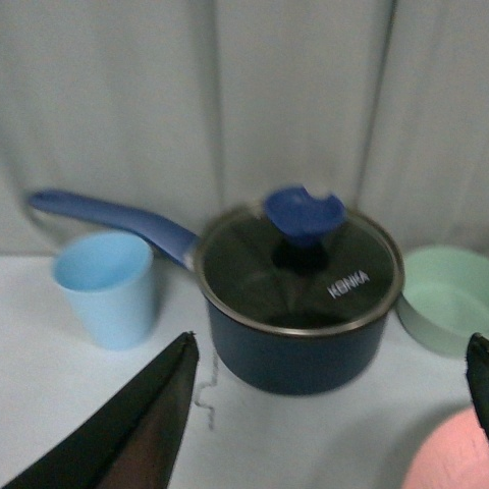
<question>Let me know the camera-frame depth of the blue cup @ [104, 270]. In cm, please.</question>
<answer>36 cm.</answer>
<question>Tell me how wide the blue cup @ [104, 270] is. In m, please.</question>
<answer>0.07 m.</answer>
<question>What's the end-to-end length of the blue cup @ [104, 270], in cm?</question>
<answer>10 cm.</answer>
